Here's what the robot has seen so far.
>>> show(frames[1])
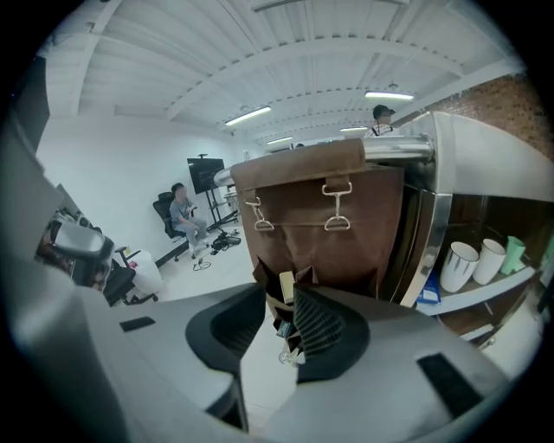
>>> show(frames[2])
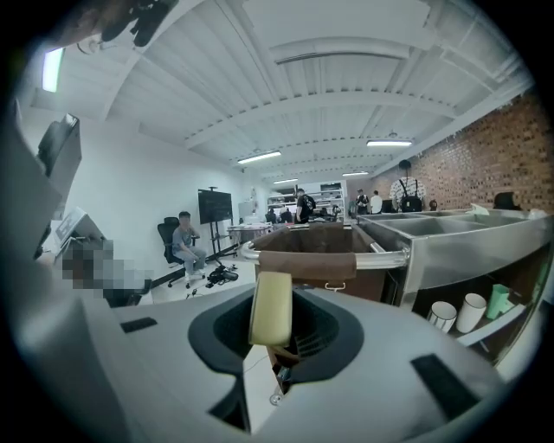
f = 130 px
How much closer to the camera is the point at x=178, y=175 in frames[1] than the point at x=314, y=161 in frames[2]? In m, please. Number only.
1.90
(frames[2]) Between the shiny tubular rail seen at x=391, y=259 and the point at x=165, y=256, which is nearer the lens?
shiny tubular rail seen at x=391, y=259
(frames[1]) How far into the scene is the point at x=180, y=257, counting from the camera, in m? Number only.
2.07
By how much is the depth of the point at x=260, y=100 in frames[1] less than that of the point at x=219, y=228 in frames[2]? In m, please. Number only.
0.95
